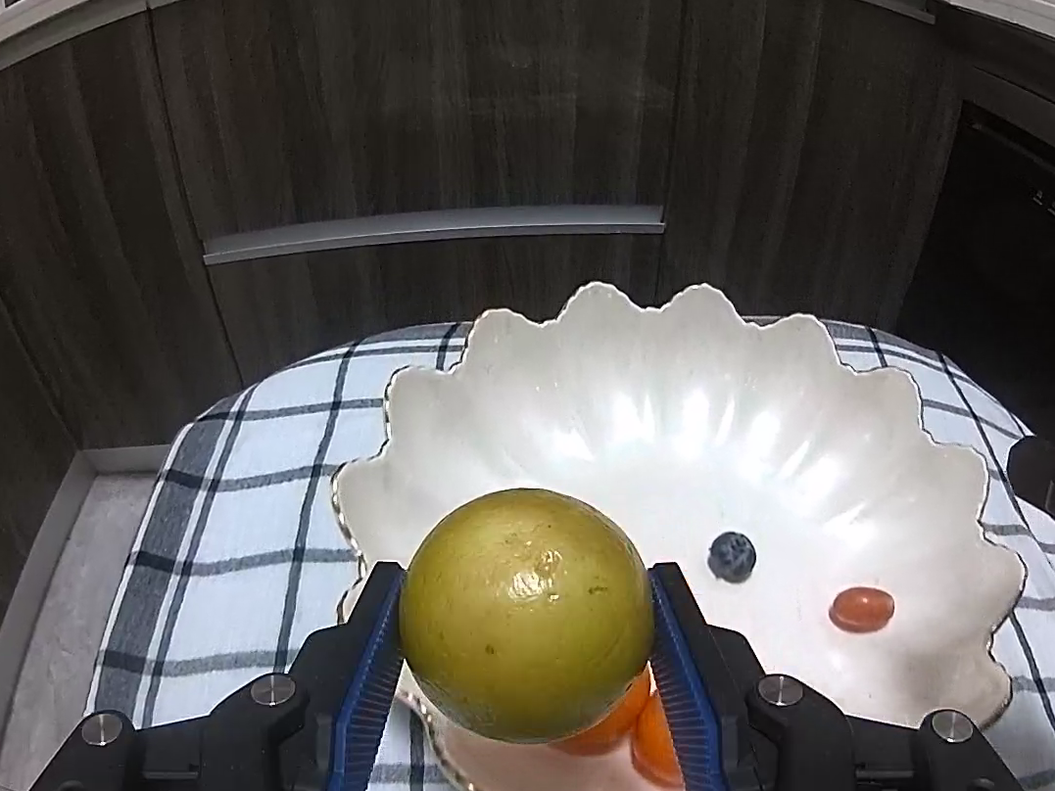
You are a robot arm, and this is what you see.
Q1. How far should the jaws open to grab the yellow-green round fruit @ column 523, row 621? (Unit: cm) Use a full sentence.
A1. The yellow-green round fruit @ column 523, row 621 is roughly 4.1 cm across.

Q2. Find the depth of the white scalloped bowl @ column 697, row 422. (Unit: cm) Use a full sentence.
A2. Measured from the camera, the white scalloped bowl @ column 697, row 422 is 32.1 cm away.

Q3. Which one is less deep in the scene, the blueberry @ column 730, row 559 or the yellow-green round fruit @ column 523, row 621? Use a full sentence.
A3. Out of the blueberry @ column 730, row 559 and the yellow-green round fruit @ column 523, row 621, closest to the camera is the yellow-green round fruit.

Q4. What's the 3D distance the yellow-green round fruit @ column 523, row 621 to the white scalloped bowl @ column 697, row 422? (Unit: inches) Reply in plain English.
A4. Straight-line distance, the yellow-green round fruit @ column 523, row 621 to the white scalloped bowl @ column 697, row 422: 10.0 in.

